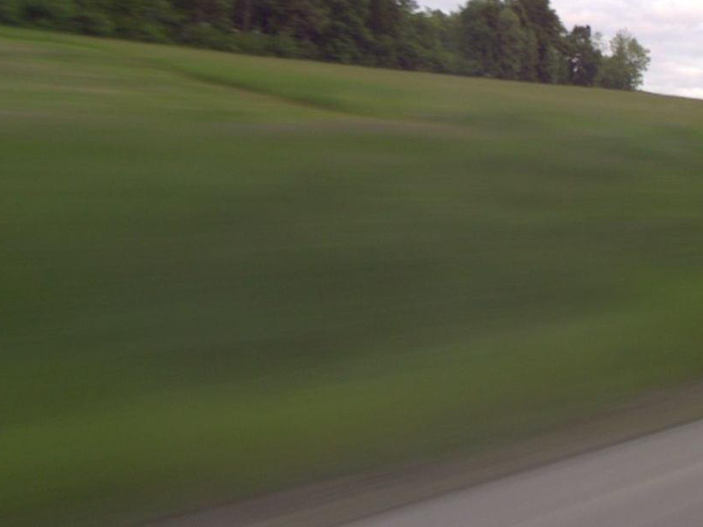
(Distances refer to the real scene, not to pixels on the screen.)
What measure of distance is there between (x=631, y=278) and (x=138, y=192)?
447cm

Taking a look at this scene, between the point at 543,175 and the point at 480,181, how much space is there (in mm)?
1557

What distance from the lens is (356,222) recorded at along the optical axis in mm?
7654

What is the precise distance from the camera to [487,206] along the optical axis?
916cm

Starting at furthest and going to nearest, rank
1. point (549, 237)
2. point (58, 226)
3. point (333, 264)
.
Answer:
1. point (549, 237)
2. point (333, 264)
3. point (58, 226)

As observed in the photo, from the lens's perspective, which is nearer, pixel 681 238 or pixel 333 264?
pixel 333 264

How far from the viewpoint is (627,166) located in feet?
37.7

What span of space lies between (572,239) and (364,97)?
14.1m

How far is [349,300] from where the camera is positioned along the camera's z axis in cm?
692

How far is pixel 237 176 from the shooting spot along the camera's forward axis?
823 centimetres

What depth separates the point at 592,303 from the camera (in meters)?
7.79

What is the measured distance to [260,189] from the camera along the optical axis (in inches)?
321

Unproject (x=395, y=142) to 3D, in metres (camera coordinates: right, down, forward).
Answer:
(0.54, -1.42, 10.36)

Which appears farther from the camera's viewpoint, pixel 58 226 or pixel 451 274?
pixel 451 274

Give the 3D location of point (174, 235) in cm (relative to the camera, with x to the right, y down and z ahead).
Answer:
(-135, -23, 697)

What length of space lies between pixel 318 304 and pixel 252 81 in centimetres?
1908

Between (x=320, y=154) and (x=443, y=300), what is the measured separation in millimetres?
3011

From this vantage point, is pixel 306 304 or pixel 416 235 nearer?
pixel 306 304

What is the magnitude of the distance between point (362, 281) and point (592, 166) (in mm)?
5105

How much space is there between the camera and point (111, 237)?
6711mm

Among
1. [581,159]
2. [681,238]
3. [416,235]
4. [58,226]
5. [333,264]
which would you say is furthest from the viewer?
[581,159]

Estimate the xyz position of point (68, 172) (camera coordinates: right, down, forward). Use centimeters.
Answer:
(-234, -76, 762)

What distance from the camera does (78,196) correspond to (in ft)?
23.2
